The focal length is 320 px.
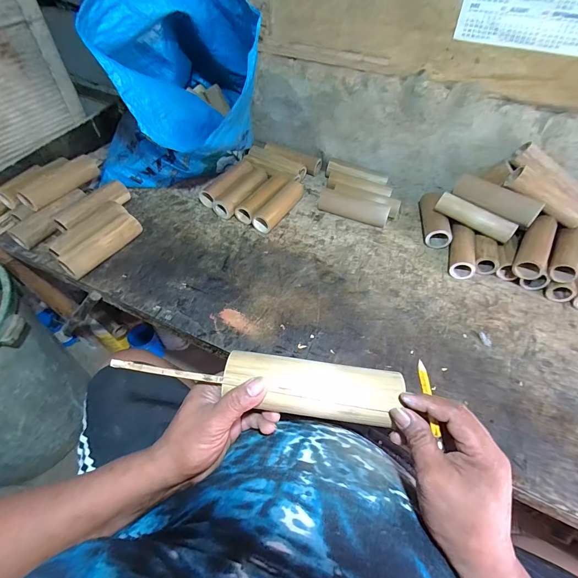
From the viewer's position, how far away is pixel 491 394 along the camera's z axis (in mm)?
560

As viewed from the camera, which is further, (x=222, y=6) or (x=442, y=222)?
(x=442, y=222)

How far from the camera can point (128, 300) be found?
65.7 cm

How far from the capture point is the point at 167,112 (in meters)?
0.637

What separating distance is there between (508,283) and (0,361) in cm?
111.6

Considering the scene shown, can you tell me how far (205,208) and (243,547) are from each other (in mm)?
766

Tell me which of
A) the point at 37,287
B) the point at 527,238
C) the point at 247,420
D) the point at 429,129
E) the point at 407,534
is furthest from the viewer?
the point at 37,287

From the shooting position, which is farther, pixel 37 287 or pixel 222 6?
pixel 37 287

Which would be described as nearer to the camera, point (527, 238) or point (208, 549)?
point (208, 549)

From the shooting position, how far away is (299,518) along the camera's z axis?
0.801ft

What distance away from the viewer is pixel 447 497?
0.803 ft

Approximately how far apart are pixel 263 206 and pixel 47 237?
1.696 ft

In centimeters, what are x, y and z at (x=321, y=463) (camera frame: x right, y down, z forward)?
(3.1, 16.3, 29.7)

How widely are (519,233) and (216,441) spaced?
805 millimetres

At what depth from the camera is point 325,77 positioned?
0.843 m

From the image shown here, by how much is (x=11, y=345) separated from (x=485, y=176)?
1.152 metres

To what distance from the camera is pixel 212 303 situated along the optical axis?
0.657 meters

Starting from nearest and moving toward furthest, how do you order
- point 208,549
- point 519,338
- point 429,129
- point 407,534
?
point 208,549
point 407,534
point 519,338
point 429,129

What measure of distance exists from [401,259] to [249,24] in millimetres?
593

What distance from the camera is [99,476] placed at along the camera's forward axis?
286mm

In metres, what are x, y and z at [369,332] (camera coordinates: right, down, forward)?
(0.160, 0.087, 0.631)

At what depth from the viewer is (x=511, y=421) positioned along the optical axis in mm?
527

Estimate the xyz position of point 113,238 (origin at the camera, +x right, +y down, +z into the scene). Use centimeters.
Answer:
(-39.1, -11.2, 70.5)
